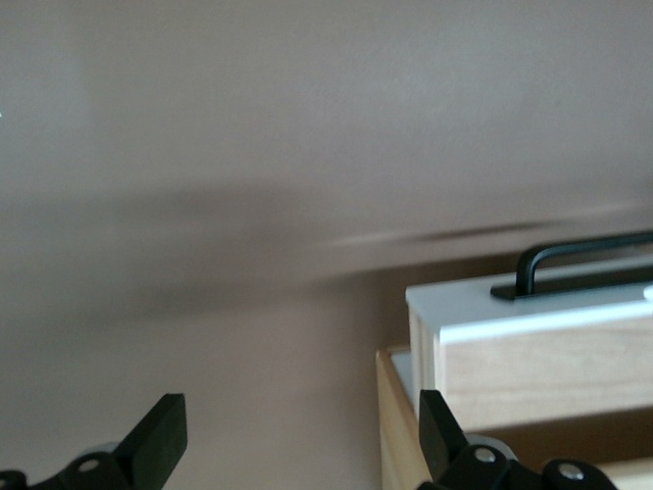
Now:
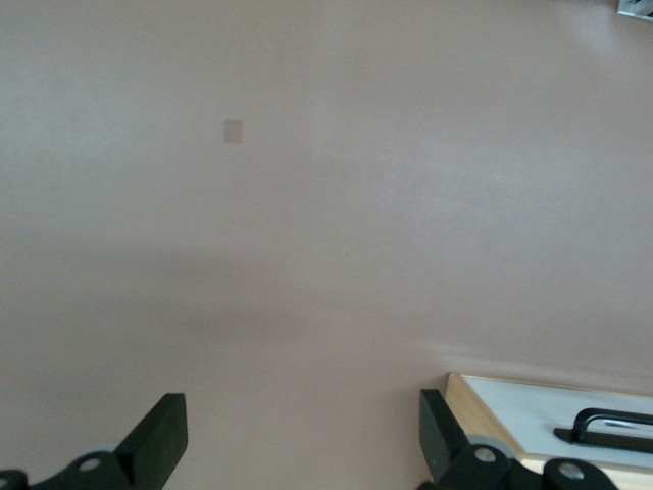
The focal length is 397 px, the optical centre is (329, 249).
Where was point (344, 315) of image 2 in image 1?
[224, 317]
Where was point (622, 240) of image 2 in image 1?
[567, 137]
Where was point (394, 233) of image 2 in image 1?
[258, 198]
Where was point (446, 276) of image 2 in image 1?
[342, 238]
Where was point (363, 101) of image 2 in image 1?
[157, 17]
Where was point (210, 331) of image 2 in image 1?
[63, 374]
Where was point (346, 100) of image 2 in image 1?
[131, 21]
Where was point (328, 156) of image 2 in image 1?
[133, 114]
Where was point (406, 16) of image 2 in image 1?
out of view
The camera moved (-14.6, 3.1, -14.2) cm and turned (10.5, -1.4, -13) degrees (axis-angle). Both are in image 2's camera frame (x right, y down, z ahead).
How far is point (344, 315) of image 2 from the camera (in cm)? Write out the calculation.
In image 1: (224, 317)
Lens distortion: small
With the camera's turn undone = (224, 317) rotated by (-10.5, 1.4, 13) degrees = (208, 368)
Shift in x = 208 - 344 = -136 px
Pixels from centre = 208 - 329 = -121 px
Depth = (focal length * move right - pixels from centre * move ahead) / shift = (397 * (-14.6) - (-121) * (-14.2)) / (-136) = (-5796.2 - 1718.2) / (-136) = -7514.4 / (-136) = 55.3 cm
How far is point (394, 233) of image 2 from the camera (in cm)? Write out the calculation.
In image 1: (258, 198)
Lens distortion: small
With the camera's turn undone = (258, 198) rotated by (-10.5, 1.4, 13) degrees = (273, 257)
Shift in x = 273 - 394 = -121 px
Pixels from centre = 273 - 329 = -56 px
Depth = (focal length * move right - pixels from centre * move ahead) / shift = (397 * (-14.6) - (-56) * (-14.2)) / (-121) = (-5796.2 - 795.2) / (-121) = -6591.4 / (-121) = 54.5 cm
